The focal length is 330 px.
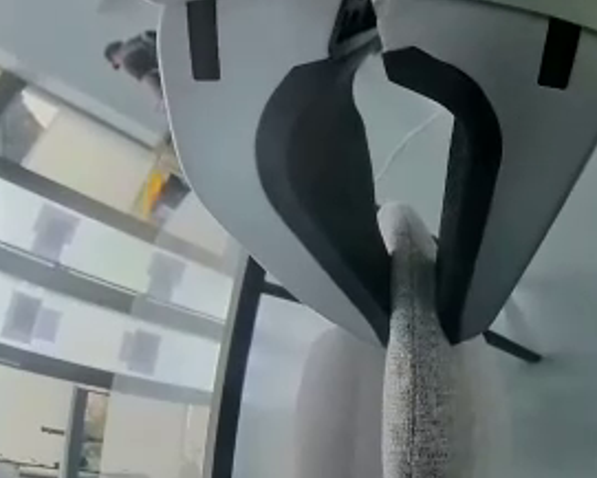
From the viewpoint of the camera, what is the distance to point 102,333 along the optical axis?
3.316m

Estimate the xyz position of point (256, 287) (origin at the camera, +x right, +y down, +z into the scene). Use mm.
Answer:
(-51, 56, 409)

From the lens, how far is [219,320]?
379 millimetres

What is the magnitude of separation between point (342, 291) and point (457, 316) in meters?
0.034

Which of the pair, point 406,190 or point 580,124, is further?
point 406,190

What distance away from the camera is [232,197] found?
0.090 meters

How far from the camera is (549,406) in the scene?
1.883ft

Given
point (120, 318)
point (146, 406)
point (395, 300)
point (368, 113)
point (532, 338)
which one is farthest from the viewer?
point (120, 318)

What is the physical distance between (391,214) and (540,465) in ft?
2.806

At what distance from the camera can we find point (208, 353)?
36.6 cm

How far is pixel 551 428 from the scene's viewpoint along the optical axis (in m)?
0.543

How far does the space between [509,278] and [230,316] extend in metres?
0.311

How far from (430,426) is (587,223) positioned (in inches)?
40.02

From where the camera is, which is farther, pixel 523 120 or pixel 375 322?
pixel 375 322

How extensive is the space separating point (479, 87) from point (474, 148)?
0.049 ft

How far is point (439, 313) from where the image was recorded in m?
0.079

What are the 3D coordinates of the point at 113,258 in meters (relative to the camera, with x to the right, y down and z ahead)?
(-1.988, 0.132, 3.656)

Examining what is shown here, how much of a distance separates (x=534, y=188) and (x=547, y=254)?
0.958 meters

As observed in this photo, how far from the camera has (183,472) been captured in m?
0.308

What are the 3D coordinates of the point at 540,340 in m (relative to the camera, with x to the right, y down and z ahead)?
(0.620, 0.240, 0.677)

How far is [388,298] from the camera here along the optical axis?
92 mm

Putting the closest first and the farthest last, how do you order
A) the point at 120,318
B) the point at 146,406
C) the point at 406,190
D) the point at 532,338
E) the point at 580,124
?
1. the point at 580,124
2. the point at 146,406
3. the point at 532,338
4. the point at 406,190
5. the point at 120,318

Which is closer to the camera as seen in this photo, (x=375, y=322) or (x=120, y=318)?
(x=375, y=322)
